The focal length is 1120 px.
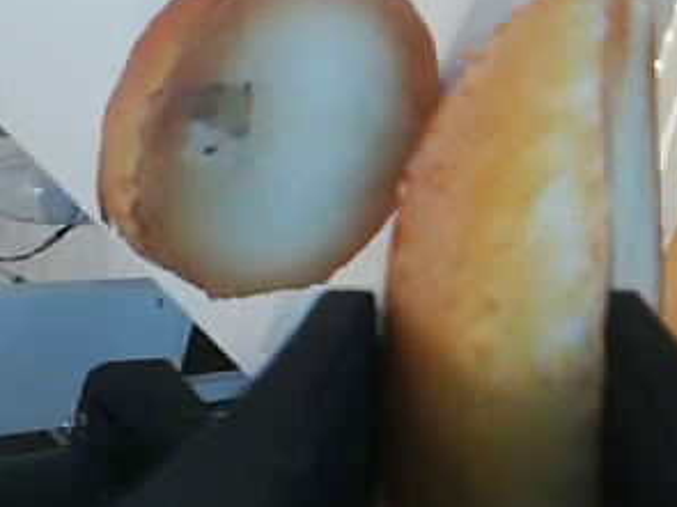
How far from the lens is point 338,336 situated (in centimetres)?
10.6

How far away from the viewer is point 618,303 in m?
0.111

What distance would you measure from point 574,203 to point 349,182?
0.211 m

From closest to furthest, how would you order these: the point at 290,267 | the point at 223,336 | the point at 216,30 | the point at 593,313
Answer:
the point at 593,313 < the point at 216,30 < the point at 290,267 < the point at 223,336

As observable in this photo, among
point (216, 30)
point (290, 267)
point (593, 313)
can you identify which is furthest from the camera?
point (290, 267)

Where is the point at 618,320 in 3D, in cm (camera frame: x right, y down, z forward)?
(2.7, 0.7, 10.7)

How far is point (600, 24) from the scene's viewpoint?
0.116 meters

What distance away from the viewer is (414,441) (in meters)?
0.111

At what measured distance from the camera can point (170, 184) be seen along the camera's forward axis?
28.1 centimetres

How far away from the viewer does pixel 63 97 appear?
0.530 metres

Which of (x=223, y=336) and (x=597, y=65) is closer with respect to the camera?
(x=597, y=65)

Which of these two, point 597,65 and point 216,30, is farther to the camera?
point 216,30

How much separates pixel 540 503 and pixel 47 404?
0.945 m

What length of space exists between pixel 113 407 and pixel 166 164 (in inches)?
8.20

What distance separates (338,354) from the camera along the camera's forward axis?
10.3cm

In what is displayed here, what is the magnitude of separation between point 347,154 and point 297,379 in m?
0.213

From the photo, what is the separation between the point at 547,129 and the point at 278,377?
1.37 inches

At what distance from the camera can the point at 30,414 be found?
1.003m

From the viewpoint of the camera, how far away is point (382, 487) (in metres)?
0.119

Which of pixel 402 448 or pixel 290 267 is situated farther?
pixel 290 267

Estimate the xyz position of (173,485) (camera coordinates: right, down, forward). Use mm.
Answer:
(-11, 16, 84)

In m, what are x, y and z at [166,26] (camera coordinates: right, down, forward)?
(-0.041, -0.054, 0.271)

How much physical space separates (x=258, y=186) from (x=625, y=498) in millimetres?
208
